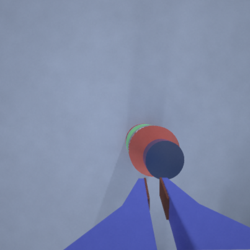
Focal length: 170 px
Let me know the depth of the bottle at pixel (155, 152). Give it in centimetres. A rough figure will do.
The bottle at pixel (155, 152) sits about 13 cm away.

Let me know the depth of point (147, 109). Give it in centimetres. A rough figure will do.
Point (147, 109) sits about 25 cm away.

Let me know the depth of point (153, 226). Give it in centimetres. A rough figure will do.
Point (153, 226) sits about 25 cm away.

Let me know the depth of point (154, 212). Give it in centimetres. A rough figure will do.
Point (154, 212) sits about 25 cm away.

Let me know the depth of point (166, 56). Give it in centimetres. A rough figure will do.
Point (166, 56) sits about 24 cm away.

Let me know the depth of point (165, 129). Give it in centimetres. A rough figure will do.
Point (165, 129) sits about 16 cm away.

